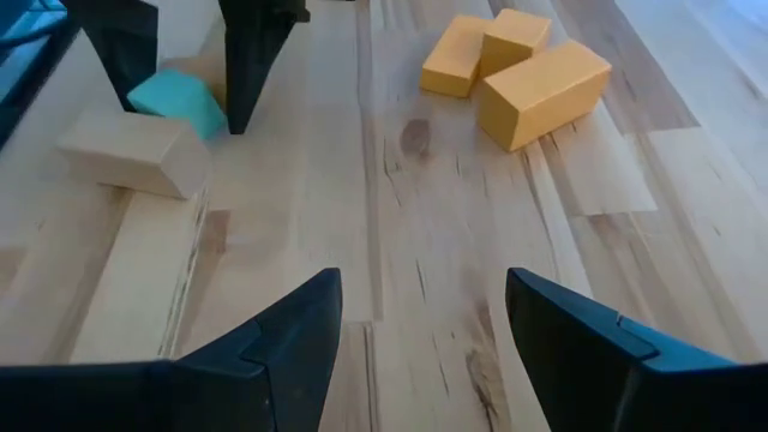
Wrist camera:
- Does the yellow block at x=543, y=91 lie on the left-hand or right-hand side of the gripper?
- right
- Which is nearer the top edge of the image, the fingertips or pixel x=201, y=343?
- the fingertips
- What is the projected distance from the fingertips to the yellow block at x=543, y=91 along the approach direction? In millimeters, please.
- about 104 millimeters
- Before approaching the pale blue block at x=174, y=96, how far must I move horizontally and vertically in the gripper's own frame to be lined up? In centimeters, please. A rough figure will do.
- 13 centimeters left, 4 centimeters up
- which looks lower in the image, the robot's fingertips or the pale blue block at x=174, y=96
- the robot's fingertips
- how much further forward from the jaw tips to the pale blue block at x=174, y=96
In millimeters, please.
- about 122 millimeters
